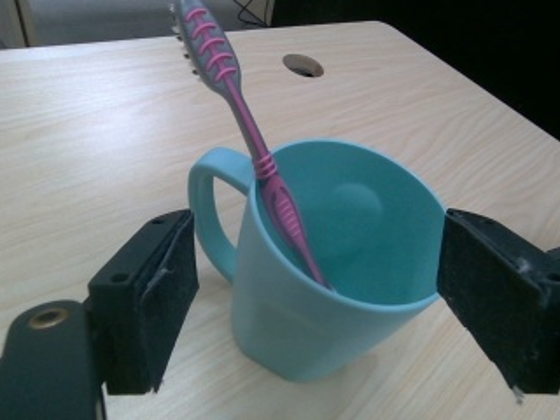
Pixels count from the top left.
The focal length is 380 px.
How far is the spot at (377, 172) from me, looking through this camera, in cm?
Approx. 18.5 cm
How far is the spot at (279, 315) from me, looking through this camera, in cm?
Approx. 14.5 cm
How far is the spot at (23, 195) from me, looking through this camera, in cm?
Approx. 23.1 cm
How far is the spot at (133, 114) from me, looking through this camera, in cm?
Approx. 30.5 cm
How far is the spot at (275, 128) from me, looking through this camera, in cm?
Approx. 34.2 cm
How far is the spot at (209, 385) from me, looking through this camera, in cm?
Approx. 18.8 cm
